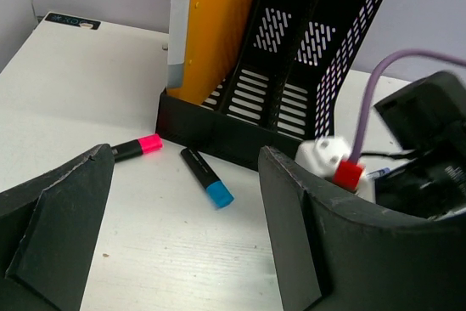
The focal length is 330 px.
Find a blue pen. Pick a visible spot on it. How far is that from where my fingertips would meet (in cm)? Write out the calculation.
Where the fingertips would meet: pixel (184, 152), depth ≈ 14.9 cm
Blue pen: pixel (199, 167), depth ≈ 48.0 cm
Forward = object depth − fingertip depth = 48.0 − 14.9 = 33.1 cm
Right of the fingertips ≈ 1.0 cm
Down from the fingertips ≈ 5.8 cm
Distance = √(forward² + right² + down²) = √(33.1² + 1.0² + 5.8²) = 33.6 cm
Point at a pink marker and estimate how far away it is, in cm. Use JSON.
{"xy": [145, 145], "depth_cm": 48.9}
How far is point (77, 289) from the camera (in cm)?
11.0
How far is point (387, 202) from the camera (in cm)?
29.8
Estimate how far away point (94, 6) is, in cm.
70.3
